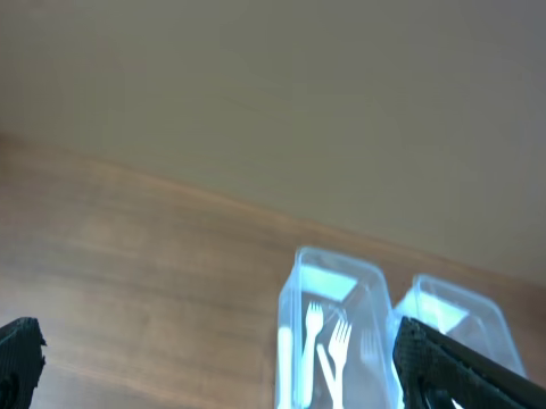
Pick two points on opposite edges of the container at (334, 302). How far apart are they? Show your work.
True size ≈ 14.2 cm
Edge pixels: (279, 328), (387, 328)
Apparent size = 387 - 279 = 108 px
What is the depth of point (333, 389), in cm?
48.3
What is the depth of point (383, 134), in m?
0.570
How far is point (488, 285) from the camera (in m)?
0.710
